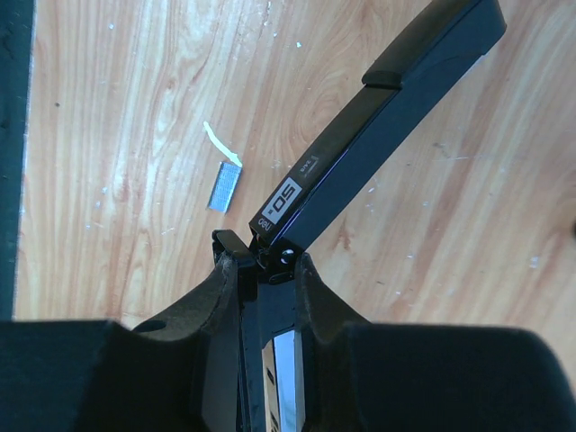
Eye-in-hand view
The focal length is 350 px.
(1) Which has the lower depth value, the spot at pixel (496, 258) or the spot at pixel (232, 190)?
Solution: the spot at pixel (232, 190)
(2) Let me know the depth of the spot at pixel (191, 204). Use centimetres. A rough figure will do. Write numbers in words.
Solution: twenty-two centimetres
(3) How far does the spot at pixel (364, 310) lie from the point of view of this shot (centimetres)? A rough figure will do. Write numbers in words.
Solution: twenty-six centimetres
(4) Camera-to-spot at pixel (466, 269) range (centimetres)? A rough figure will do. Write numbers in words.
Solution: twenty-six centimetres
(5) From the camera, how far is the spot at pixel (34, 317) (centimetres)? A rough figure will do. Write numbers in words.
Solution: twenty-four centimetres
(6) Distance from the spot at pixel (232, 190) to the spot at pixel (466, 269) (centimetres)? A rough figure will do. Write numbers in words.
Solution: eighteen centimetres
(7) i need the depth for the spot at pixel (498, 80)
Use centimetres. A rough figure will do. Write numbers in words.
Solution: twenty-two centimetres
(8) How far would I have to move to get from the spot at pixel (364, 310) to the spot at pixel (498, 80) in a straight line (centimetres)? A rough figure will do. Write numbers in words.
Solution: eighteen centimetres
